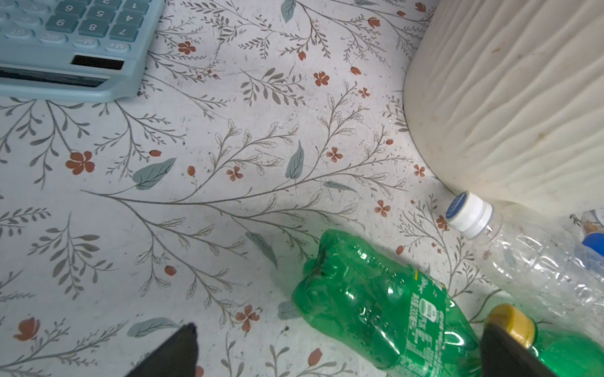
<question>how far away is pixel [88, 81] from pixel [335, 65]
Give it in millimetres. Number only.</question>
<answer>205</answer>
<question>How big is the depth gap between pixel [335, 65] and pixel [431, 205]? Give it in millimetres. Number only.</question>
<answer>40</answer>
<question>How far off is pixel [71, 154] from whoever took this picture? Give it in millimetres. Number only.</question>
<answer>238</answer>
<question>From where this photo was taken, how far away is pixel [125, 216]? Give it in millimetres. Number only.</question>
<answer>227</answer>
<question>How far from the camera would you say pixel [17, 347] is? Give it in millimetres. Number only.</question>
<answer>198</answer>
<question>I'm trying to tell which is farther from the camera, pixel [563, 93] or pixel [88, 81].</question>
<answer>pixel [88, 81]</answer>
